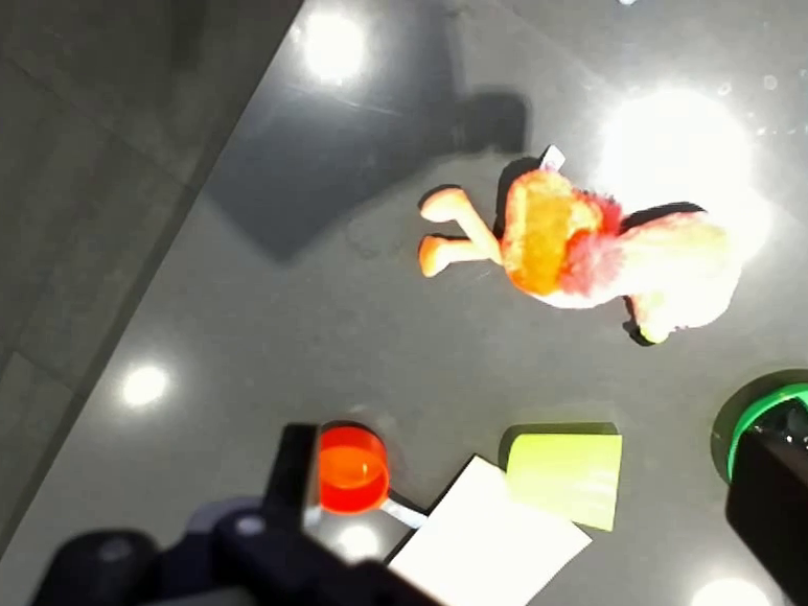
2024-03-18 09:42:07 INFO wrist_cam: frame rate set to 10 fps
how wide the object at (571, 469) is in cm? 8.5 centimeters.
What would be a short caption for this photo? Plush toy and small items on a shiny table
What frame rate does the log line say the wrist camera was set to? 10 fps
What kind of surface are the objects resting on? A glossy grey tabletop
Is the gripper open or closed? Open
